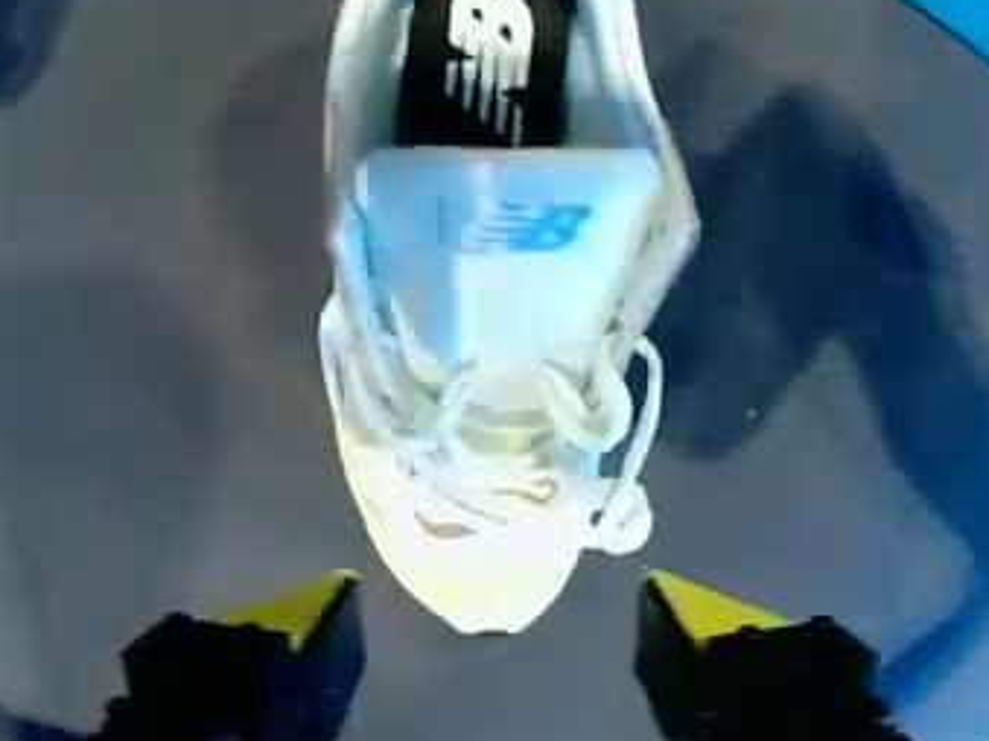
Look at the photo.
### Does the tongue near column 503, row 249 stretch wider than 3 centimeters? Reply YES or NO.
YES.

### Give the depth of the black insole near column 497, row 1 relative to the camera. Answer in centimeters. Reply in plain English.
Depth: 18.2 centimeters.

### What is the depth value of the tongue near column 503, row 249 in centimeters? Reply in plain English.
Close to 13.3 centimeters.

